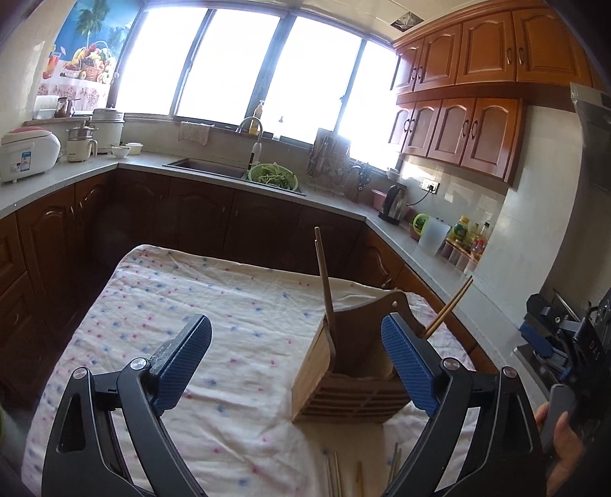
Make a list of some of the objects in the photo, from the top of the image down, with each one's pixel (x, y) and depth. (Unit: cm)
1. yellow soap bottle: [254, 129], 147.2 cm
2. pink towel: [199, 133], 141.8 cm
3. white bowl: [135, 148], 117.4 cm
4. white bowl: [119, 151], 102.3 cm
5. silver faucet: [255, 155], 143.6 cm
6. green vegetable basket: [274, 174], 139.0 cm
7. black electric kettle: [395, 201], 129.9 cm
8. condiment bottle: [459, 231], 107.9 cm
9. condiment bottle: [472, 232], 102.5 cm
10. wooden chopstick: [448, 308], 24.7 cm
11. wooden chopstick: [329, 311], 23.5 cm

